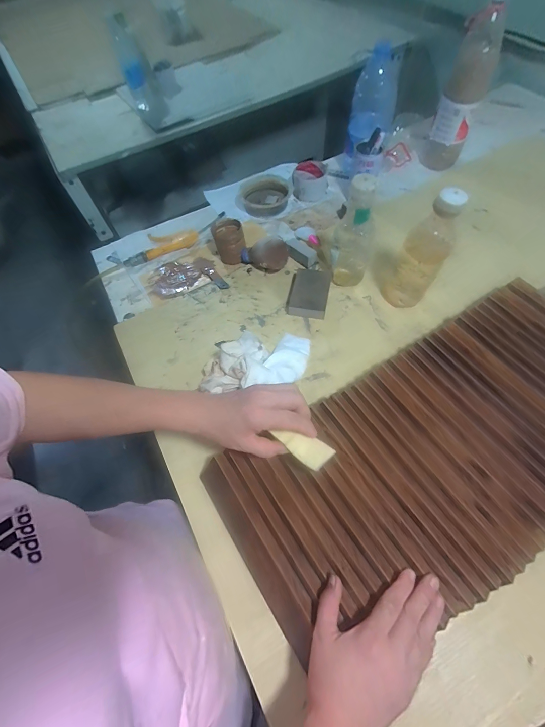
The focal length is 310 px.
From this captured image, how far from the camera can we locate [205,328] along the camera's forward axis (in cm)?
59.5

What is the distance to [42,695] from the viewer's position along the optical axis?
16.3 centimetres

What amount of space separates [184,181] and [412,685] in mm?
1488

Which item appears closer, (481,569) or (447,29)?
(481,569)

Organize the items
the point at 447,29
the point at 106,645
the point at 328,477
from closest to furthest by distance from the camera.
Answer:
the point at 106,645 < the point at 328,477 < the point at 447,29

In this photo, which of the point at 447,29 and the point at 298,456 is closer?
the point at 298,456

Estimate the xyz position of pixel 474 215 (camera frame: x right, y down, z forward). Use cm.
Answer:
(45.2, -33.1, 69.4)

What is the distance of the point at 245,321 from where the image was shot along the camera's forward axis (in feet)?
1.959

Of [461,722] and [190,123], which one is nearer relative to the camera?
[461,722]

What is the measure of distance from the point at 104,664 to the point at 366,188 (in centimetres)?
56.5

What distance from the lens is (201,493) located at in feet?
1.509

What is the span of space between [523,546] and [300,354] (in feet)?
1.233

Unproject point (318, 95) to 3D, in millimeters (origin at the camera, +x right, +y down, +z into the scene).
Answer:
(191, -1113, 1287)

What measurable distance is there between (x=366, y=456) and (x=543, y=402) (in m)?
0.260

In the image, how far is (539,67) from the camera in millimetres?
1037

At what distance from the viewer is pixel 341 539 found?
0.372 meters

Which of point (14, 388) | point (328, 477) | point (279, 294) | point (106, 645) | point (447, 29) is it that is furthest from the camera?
point (447, 29)

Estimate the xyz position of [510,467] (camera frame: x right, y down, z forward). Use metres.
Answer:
(0.299, 0.132, 0.391)

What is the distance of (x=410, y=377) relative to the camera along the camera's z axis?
462mm

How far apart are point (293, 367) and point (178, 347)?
22.2cm

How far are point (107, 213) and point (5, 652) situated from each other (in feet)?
5.032

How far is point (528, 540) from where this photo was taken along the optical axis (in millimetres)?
359

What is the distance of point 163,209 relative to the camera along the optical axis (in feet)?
4.466
